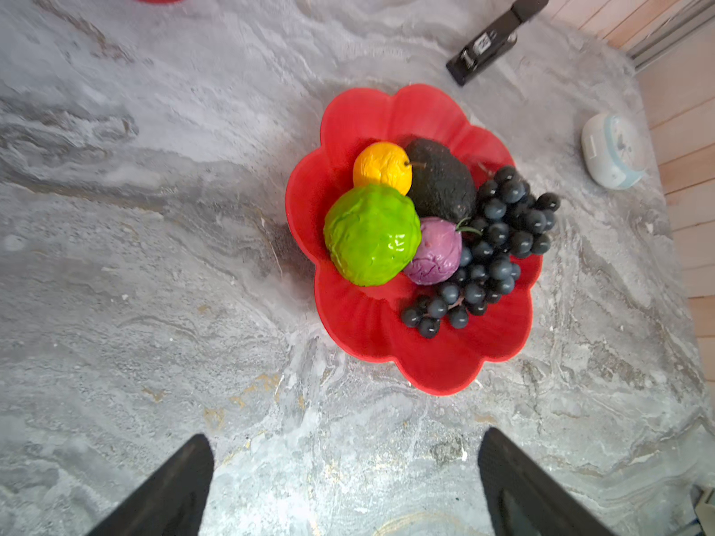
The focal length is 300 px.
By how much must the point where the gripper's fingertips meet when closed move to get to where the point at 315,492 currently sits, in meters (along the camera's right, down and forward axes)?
(-0.029, 0.111, 0.138)

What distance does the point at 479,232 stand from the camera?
0.28 m

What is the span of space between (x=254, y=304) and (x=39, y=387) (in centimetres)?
13.7

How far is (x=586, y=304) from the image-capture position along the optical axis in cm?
40.6

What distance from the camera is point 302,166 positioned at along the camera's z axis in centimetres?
22.1

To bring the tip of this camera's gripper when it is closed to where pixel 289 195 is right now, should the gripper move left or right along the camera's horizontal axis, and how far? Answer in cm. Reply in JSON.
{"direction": "left", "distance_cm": 4.4}

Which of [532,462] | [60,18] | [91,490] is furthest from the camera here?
[60,18]

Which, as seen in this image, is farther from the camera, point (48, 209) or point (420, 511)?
point (420, 511)

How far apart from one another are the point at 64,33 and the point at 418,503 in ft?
1.49

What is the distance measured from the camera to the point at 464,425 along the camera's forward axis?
0.972 feet

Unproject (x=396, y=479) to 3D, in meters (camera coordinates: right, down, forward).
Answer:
(0.033, 0.171, 0.259)

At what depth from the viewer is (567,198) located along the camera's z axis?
0.43 m

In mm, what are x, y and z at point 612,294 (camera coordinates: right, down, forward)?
(354, 35, 433)

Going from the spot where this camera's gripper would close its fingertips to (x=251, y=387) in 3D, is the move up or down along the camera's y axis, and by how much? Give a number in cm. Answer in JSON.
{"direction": "down", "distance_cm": 3.3}

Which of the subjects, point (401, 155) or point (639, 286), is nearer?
point (401, 155)

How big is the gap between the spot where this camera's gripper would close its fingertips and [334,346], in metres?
0.17

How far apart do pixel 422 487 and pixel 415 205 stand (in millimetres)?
239

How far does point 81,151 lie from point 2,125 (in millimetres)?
45

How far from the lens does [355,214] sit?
22.5 cm

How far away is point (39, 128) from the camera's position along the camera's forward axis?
20.3 cm

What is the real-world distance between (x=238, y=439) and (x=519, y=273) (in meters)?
0.27

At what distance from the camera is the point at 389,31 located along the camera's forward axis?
0.35 m

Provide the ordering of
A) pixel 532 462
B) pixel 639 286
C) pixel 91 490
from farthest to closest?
pixel 639 286 → pixel 91 490 → pixel 532 462

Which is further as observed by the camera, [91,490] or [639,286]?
[639,286]

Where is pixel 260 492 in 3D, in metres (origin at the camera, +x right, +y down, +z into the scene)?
(-0.072, 0.155, 0.215)

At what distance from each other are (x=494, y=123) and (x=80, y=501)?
516 millimetres

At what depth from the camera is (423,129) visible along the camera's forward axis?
30.5 cm
